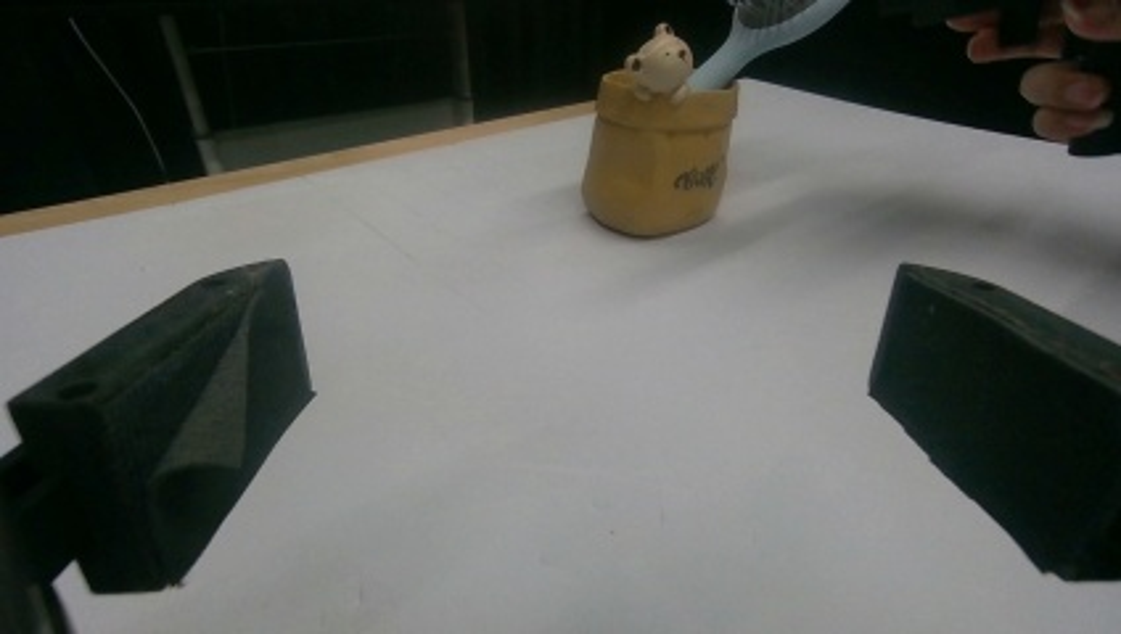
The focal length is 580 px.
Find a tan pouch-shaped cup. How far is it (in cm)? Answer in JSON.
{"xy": [657, 173], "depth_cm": 41.5}
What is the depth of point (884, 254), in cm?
42.5
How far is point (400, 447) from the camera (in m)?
0.26
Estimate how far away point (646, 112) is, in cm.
39.9
